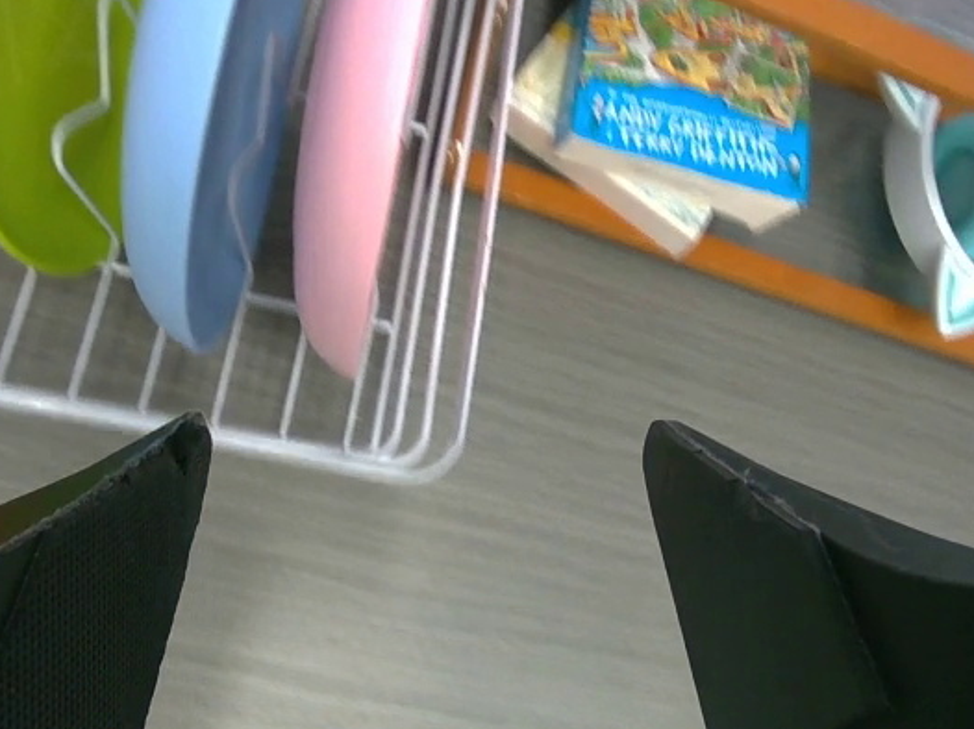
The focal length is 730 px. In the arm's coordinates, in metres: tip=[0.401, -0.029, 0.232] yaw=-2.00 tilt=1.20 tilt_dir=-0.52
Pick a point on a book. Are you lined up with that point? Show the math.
Book: pixel (684, 91)
Spot straight below the gripper: (326, 518)
Error right in the image ≈ 0.166 m
Error up in the image ≈ 0.214 m
Image right, in the arm's axes = (cos(yaw), sin(yaw)) = (cos(-2.00), sin(-2.00)) = (-0.416, -0.909)
Image up, in the arm's axes = (-sin(yaw), cos(yaw)) = (0.909, -0.416)
Move = error right × image right + error up × image up = 0.166 × (-0.416, -0.909) + 0.214 × (0.909, -0.416) = (0.125, -0.240) m
Target = tip + move = (0.401, -0.029) + (0.125, -0.240) = (0.526, -0.269) m
Distance to move = √(0.125² + (-0.240)²) = 0.271 m
Lined up (within 0.02 m)? 0.271 ≥ 0.02, so no
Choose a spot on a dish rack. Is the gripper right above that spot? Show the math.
Dish rack: pixel (6, 337)
Spot straight below the gripper: (326, 518)
Error right in the image ≈ -0.147 m
Error up in the image ≈ 0.074 m
Image right, in the arm's axes = (cos(yaw), sin(yaw)) = (cos(-2.00), sin(-2.00)) = (-0.416, -0.909)
Image up, in the arm's axes = (-sin(yaw), cos(yaw)) = (0.909, -0.416)
Move = error right × image right + error up × image up = -0.147 × (-0.416, -0.909) + 0.074 × (0.909, -0.416) = (0.128, 0.103) m
Target = tip + move = (0.401, -0.029) + (0.128, 0.103) = (0.529, 0.074) m
Distance to move = √(0.128² + 0.103²) = 0.164 m
Lined up (within 0.02 m)? 0.164 ≥ 0.02, so no
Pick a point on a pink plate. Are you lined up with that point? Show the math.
Pink plate: pixel (376, 19)
Spot straight below the gripper: (326, 518)
Error right in the image ≈ -0.014 m, after correcting for the viewing angle (in raw pixels, the point is right of the landing spot)
Error up in the image ≈ 0.111 m
Image right, in the arm's axes = (cos(yaw), sin(yaw)) = (cos(-2.00), sin(-2.00)) = (-0.416, -0.909)
Image up, in the arm's axes = (-sin(yaw), cos(yaw)) = (0.909, -0.416)
Move = error right × image right + error up × image up = -0.014 × (-0.416, -0.909) + 0.111 × (0.909, -0.416) = (0.107, -0.033) m
Target = tip + move = (0.401, -0.029) + (0.107, -0.033) = (0.508, -0.062) m
Distance to move = √(0.107² + (-0.033)²) = 0.112 m
Lined up (within 0.02 m)? 0.112 ≥ 0.02, so no
